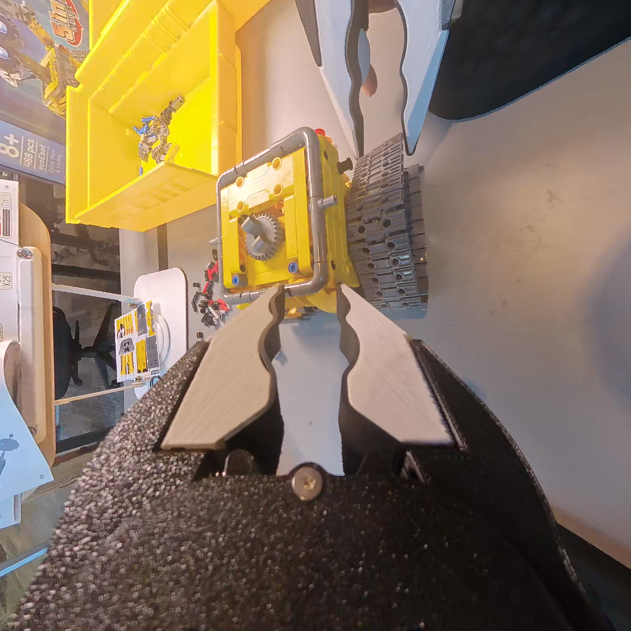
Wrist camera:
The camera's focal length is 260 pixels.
The distance from the camera to the spot at column 38, row 381 is 28 centimeters.
The camera sees the spot at column 443, row 8 at a depth of 14 centimeters.
The spot at column 83, row 200 sits 42 centimeters from the camera.
When the spot at column 492, row 396 and the spot at column 365, row 108 are compared by camera distance, the farther is the spot at column 365, row 108.
The distance between the lens and the spot at column 96, row 373 is 225 centimeters.
